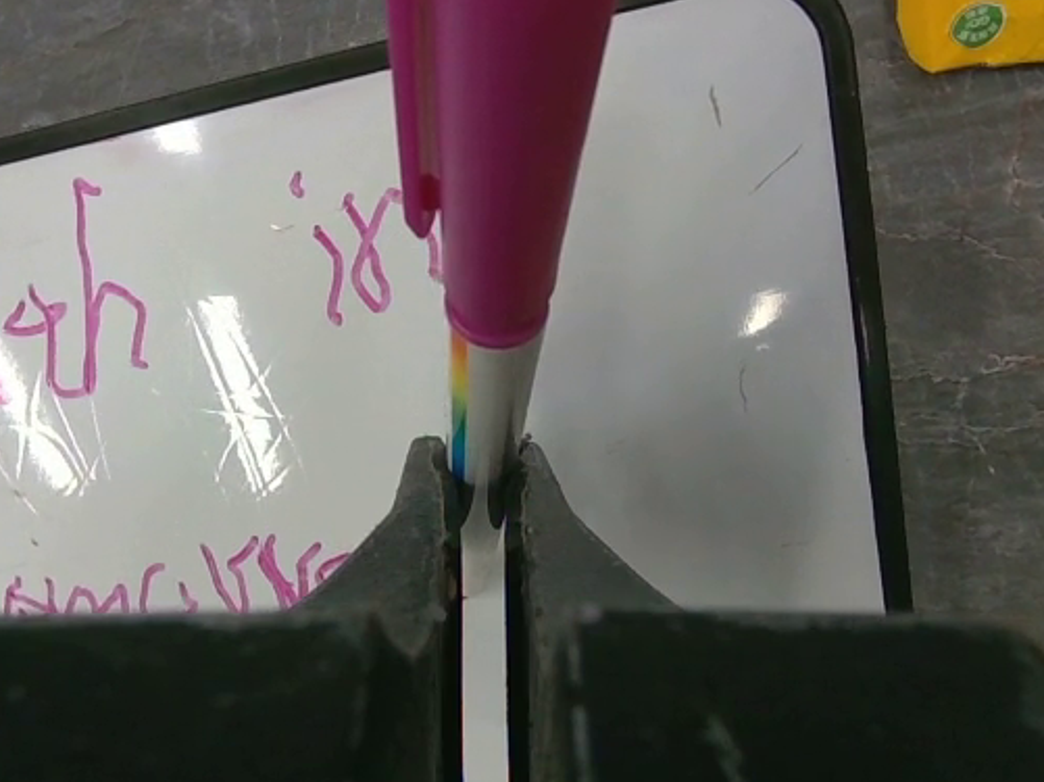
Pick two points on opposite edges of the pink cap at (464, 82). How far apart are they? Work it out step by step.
True size ≈ 1.3 cm
Endpoints: (393, 66), (588, 110)
Size in pixels = sqrt((588 - 393)^2 + (110 - 66)^2) = 200 px
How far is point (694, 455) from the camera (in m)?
0.177
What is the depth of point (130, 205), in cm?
18.0
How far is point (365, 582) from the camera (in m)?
0.086
